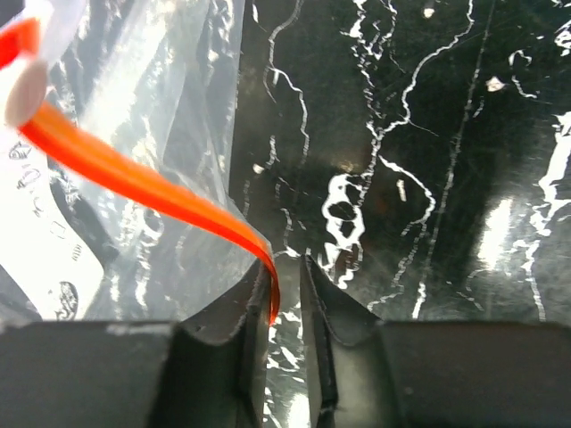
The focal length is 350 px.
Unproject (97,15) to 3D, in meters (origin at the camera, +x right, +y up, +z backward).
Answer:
(-0.153, 0.162, -0.276)

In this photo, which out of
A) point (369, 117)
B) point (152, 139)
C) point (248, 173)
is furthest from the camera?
point (152, 139)

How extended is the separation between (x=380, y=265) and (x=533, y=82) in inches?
4.48

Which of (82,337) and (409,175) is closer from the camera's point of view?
(82,337)

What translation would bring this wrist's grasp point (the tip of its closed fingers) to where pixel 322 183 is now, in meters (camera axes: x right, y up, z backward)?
(0.022, 0.040, -0.058)

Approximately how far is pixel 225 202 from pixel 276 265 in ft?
0.183

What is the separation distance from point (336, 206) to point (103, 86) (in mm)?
219

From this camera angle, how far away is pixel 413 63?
0.583 ft

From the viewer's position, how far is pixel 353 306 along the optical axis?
9.1cm

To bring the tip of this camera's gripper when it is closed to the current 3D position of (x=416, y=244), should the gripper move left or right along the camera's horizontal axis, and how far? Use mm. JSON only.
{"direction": "right", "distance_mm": 70}

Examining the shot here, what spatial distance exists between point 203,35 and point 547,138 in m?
0.209

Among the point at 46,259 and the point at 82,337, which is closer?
the point at 82,337

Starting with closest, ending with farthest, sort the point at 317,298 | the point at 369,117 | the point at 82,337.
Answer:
the point at 82,337, the point at 317,298, the point at 369,117

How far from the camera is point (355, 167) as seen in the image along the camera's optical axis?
0.198 m

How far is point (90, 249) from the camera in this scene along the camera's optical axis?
0.304m

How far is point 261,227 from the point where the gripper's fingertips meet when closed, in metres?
0.083

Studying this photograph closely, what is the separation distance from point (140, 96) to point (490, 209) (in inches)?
9.79

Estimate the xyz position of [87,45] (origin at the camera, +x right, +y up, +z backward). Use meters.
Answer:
(-0.166, 0.142, -0.286)

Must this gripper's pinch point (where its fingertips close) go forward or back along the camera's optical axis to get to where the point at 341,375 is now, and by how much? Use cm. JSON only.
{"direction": "back", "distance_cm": 9.8}

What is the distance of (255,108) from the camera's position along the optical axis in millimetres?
222

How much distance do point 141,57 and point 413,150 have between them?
210 mm

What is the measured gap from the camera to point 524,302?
0.168 metres

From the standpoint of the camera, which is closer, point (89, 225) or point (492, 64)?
point (492, 64)

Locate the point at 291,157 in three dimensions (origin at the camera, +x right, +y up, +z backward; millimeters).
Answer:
(1, 37, -215)

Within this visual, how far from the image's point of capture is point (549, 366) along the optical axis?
0.031 m

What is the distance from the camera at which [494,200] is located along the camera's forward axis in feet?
0.553

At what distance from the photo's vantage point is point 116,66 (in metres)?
0.273
